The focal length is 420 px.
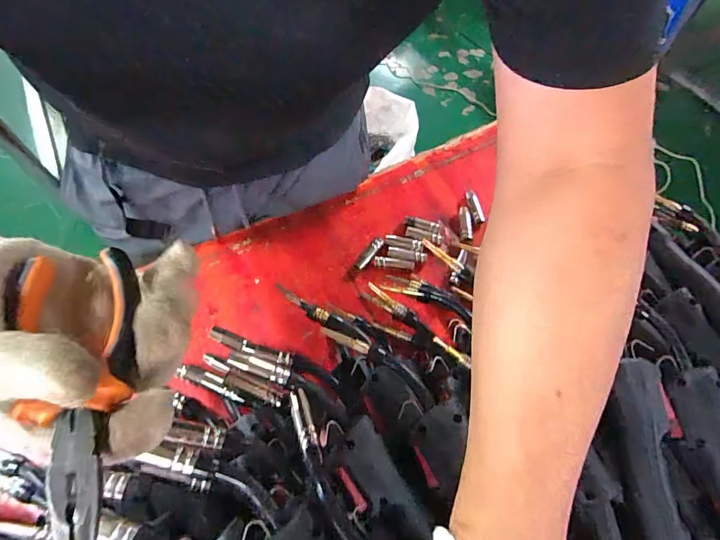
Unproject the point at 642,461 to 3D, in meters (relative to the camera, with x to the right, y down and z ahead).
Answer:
(0.246, 0.165, 0.366)

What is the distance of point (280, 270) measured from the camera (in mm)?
561

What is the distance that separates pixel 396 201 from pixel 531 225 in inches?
14.44

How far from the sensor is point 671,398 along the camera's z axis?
15.07 inches

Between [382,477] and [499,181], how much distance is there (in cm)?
25.7

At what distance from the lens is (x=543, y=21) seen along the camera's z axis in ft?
0.78

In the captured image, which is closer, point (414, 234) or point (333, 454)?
point (333, 454)

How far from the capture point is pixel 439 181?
635mm

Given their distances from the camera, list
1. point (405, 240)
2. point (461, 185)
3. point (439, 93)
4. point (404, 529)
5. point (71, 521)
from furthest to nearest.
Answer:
point (439, 93) → point (461, 185) → point (405, 240) → point (404, 529) → point (71, 521)

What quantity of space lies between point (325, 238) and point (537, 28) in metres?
0.39

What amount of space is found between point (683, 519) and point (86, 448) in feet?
1.43

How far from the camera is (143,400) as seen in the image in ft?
0.61

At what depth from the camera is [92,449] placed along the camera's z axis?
7.34 inches

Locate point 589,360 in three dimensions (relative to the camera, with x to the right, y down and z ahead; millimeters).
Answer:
(121, 47, 222)

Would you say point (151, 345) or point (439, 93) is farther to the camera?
point (439, 93)

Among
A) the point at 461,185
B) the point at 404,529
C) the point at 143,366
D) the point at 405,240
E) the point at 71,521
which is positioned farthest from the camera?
the point at 461,185

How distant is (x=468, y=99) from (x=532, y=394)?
1.71 meters

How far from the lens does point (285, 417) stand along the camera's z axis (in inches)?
16.07

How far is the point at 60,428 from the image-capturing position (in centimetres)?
18.8

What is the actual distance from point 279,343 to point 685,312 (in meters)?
0.45

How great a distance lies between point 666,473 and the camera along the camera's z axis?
0.36 meters

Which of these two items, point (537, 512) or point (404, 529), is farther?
point (404, 529)

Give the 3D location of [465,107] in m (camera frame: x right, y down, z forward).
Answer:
(0.435, -0.675, 1.701)
